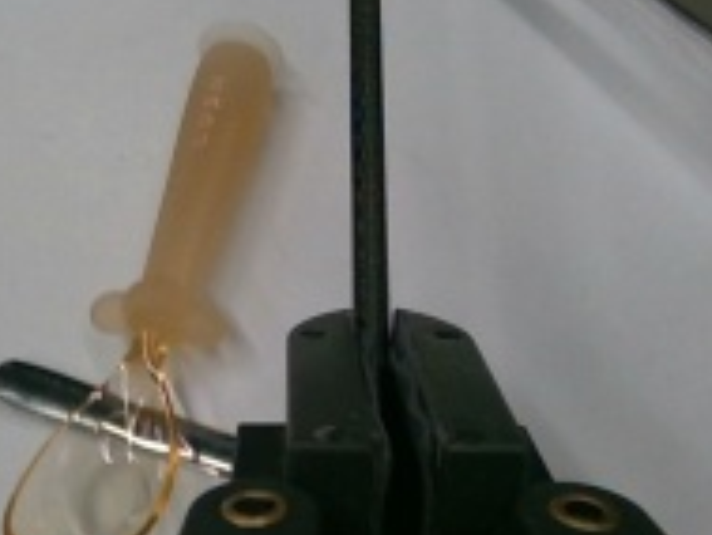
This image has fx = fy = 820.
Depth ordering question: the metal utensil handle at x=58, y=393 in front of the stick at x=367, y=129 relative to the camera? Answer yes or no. No.
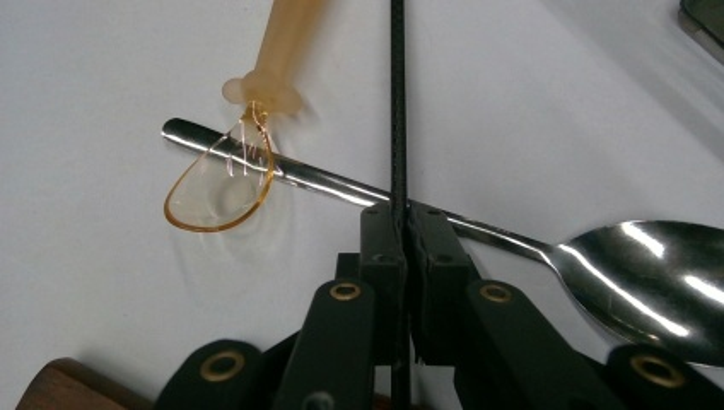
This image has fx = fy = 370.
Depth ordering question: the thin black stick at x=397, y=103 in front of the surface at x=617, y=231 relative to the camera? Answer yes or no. No.
